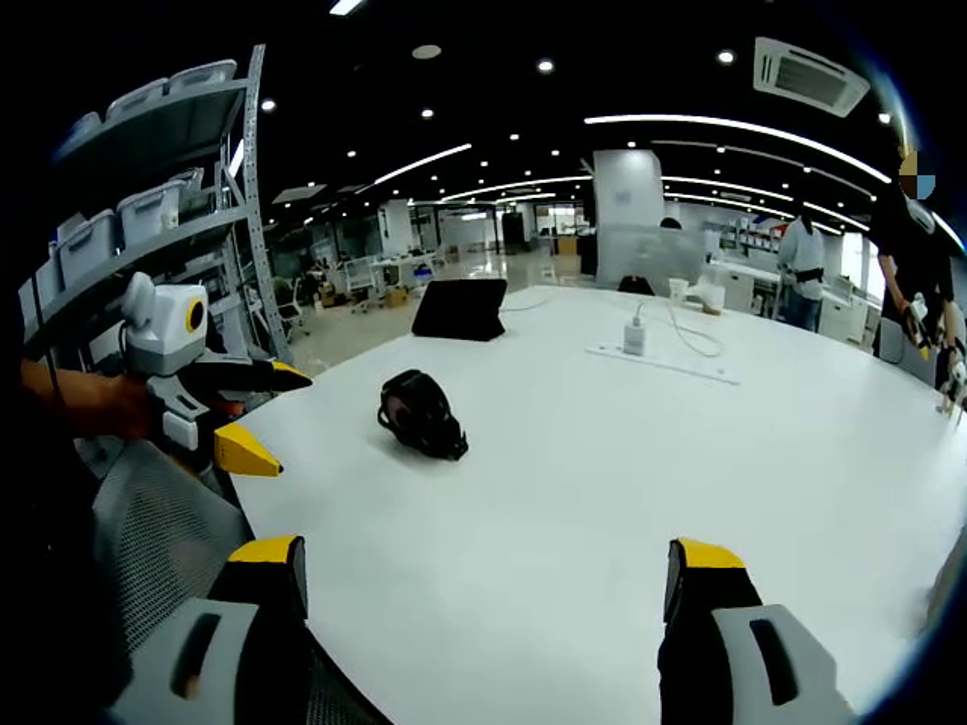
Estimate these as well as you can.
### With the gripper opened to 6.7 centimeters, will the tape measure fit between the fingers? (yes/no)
No

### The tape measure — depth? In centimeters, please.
32.5 centimeters

